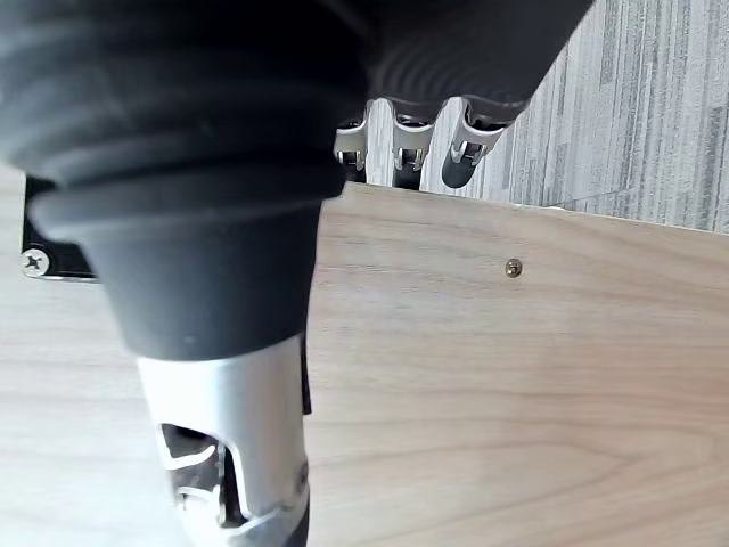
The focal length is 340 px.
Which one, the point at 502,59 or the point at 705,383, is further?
the point at 705,383

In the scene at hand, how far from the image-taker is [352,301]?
0.181 m

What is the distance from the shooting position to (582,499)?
0.685ft

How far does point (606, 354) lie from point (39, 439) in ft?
1.014

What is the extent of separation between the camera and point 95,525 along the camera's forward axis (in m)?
0.170

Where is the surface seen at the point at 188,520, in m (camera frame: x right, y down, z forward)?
(-0.033, 0.047, 0.069)

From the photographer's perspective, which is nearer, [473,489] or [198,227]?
[198,227]

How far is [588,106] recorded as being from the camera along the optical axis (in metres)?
0.816

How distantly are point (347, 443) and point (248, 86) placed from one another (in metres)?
0.179

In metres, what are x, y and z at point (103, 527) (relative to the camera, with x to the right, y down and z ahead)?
(-0.126, 0.120, 0.171)

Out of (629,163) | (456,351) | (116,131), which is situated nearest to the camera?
(116,131)

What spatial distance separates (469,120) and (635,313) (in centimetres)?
17.1

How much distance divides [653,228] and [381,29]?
0.761ft

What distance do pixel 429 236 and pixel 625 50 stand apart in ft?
3.170

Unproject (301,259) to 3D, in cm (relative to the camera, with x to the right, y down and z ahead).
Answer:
(-1.0, -0.5, 6.3)

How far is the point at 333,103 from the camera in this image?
57 mm

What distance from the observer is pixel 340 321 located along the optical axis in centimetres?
18.1

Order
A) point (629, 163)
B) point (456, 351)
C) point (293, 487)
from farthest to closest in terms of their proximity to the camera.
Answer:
1. point (629, 163)
2. point (456, 351)
3. point (293, 487)

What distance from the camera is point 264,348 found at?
0.063 m

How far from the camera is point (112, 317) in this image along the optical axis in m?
0.167

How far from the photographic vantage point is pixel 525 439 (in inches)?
7.93

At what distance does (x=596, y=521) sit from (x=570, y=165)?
86.4cm

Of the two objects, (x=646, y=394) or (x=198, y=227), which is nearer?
(x=198, y=227)
